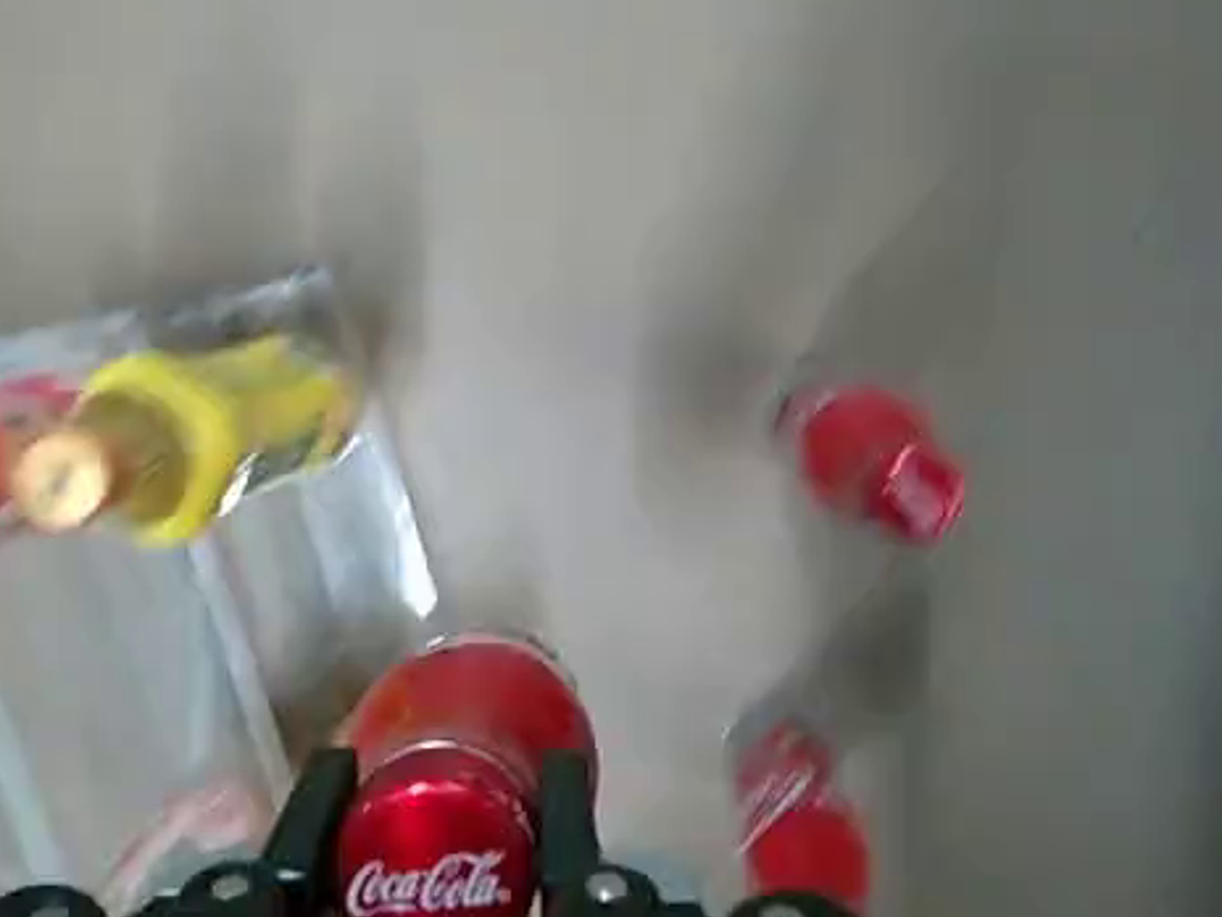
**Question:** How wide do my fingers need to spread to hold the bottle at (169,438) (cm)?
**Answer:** 6.3 centimeters

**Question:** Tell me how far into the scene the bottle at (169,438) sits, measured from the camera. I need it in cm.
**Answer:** 33.8 centimeters

